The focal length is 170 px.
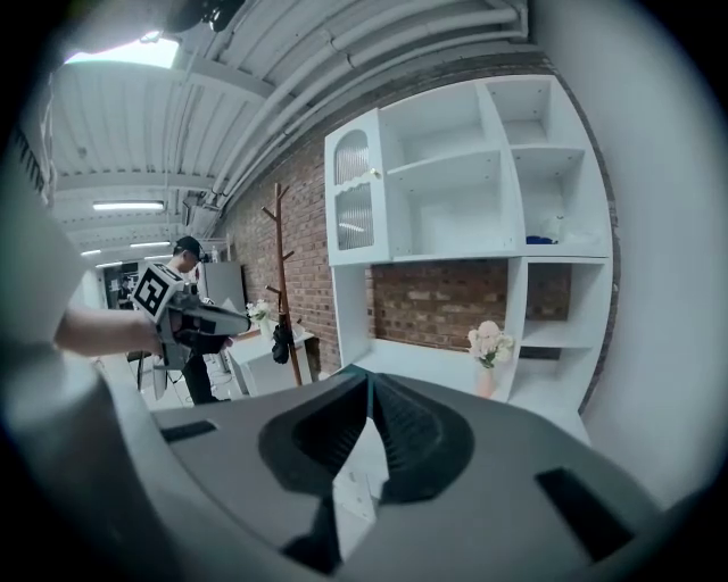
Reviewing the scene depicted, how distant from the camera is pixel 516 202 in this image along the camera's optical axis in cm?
35.8

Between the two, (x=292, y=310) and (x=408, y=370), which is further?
(x=292, y=310)

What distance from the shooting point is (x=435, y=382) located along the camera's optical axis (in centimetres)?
65.9

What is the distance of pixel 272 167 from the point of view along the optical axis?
5.022ft

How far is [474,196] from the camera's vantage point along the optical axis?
0.595 metres

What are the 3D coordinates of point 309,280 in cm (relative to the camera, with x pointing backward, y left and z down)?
(-134.9, 48.2, -8.4)

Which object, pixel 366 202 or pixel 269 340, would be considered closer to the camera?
pixel 366 202

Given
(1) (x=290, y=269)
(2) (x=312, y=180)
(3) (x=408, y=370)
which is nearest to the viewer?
(3) (x=408, y=370)

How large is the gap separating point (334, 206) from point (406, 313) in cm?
65.0

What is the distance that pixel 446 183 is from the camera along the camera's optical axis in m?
0.604

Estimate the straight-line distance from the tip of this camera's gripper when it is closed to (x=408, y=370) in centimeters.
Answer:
76.4

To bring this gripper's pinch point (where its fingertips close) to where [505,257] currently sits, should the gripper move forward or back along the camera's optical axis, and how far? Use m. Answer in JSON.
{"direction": "forward", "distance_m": 0.345}

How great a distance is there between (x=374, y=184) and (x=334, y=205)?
20.5cm

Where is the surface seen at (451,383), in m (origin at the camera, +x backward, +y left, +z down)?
(-0.623, -0.339, 0.387)

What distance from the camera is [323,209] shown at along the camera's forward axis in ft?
3.815

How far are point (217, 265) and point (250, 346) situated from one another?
1.543 m

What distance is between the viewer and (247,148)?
4.167ft

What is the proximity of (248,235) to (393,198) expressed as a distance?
2.272m

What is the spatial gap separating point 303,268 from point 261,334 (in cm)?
70.5

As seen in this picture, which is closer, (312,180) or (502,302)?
(502,302)

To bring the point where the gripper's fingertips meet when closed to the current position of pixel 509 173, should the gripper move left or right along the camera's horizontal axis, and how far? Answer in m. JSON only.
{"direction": "right", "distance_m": 0.411}

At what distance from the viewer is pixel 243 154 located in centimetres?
136.2

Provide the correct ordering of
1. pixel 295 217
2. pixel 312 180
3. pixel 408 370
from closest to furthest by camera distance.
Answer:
pixel 408 370
pixel 312 180
pixel 295 217

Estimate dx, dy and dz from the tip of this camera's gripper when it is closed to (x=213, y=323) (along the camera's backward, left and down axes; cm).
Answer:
(-9.3, 22.3, -0.4)

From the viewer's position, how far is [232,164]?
1.461m

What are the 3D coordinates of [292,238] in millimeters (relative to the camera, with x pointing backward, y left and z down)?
(-1408, 675, -464)

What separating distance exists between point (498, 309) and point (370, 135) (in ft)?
3.019
